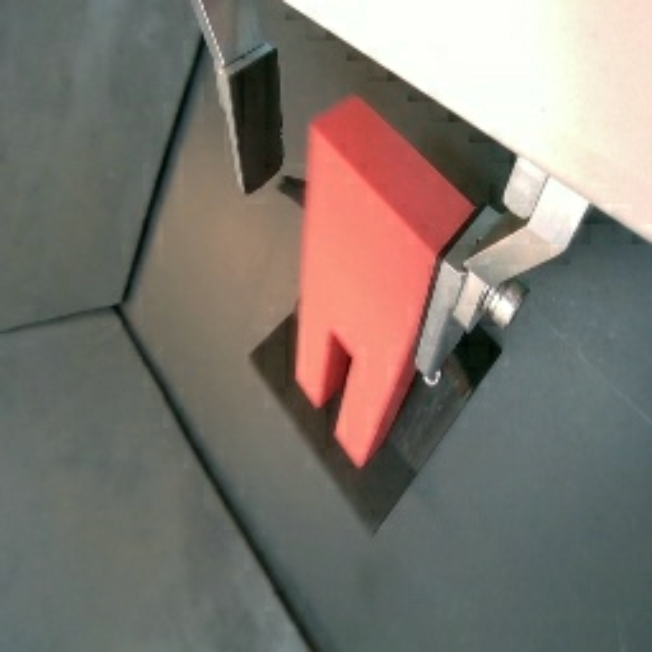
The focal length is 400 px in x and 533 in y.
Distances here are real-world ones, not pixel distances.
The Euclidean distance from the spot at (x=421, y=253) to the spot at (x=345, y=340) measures 2.8 inches.
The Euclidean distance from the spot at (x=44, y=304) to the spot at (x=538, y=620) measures 18.4 inches.
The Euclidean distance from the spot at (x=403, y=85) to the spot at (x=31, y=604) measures 16.2 inches.
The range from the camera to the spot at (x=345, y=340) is 7.6 inches.
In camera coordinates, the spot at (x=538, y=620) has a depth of 8.8 inches.
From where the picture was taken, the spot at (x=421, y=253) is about 5.0 inches away.
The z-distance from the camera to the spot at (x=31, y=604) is 12.7 inches.
